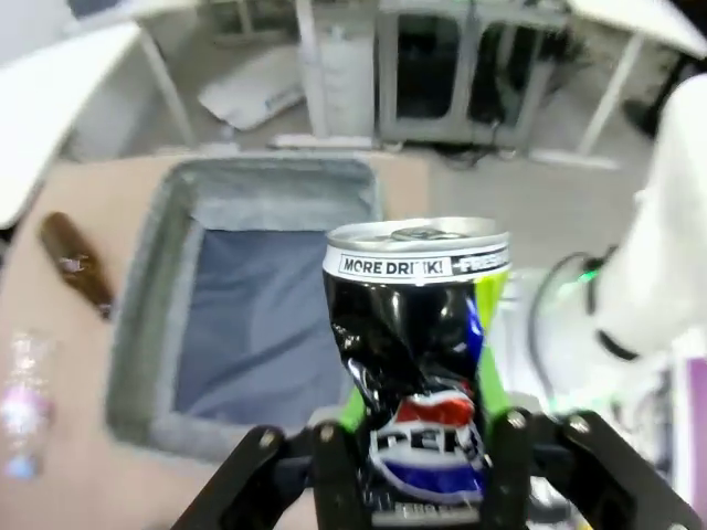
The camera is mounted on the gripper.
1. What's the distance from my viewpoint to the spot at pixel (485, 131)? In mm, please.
1496mm
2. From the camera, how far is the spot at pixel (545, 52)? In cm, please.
111.9cm
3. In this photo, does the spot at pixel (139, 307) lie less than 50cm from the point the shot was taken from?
yep
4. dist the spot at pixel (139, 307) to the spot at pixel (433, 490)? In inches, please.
12.5in
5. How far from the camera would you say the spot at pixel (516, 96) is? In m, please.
1.355m
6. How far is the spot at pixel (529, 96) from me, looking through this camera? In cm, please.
130.2cm
